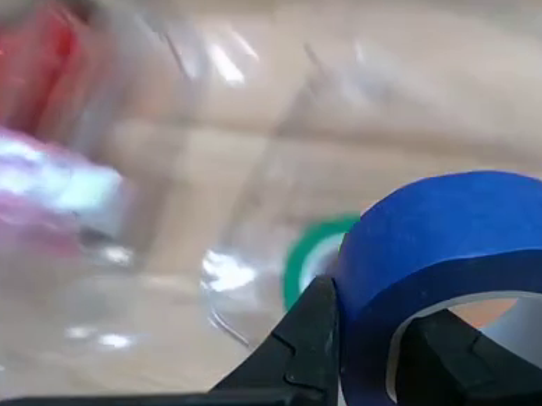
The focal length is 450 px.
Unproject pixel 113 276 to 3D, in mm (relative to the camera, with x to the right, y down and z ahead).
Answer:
(-89, 43, 269)

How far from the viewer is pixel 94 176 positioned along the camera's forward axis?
0.778 ft

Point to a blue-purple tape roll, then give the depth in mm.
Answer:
(484,279), 73 mm

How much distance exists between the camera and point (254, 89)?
0.801 feet

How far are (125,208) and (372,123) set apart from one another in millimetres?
149

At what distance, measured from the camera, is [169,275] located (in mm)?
254

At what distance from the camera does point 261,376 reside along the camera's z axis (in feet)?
0.202

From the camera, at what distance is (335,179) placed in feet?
0.720

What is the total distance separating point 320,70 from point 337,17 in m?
0.028

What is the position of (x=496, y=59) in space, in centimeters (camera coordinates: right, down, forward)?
(10.1, -6.4, 19.3)

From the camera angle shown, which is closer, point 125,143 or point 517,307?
point 517,307

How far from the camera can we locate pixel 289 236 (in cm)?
22.6

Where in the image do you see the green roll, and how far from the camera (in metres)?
(316, 260), 0.189 metres

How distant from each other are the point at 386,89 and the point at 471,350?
0.169m

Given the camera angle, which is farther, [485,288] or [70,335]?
[70,335]

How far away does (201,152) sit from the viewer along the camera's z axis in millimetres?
253

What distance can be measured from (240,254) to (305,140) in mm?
67

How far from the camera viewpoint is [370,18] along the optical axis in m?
0.221

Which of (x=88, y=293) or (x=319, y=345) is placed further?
(x=88, y=293)
